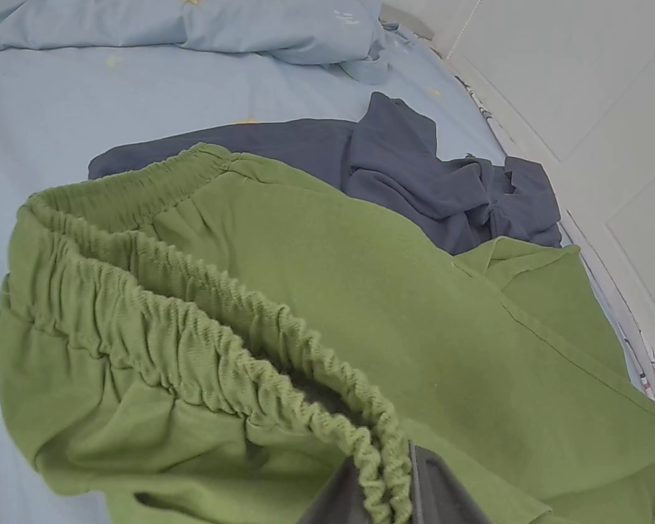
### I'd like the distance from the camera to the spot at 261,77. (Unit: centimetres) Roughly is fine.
37 cm.

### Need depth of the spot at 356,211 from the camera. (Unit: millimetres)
196 mm.

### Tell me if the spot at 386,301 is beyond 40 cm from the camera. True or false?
False.

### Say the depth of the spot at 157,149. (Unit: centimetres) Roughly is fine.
22 cm.

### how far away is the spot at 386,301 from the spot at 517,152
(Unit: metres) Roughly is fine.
0.45 m.

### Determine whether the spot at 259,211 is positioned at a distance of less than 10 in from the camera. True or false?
True.

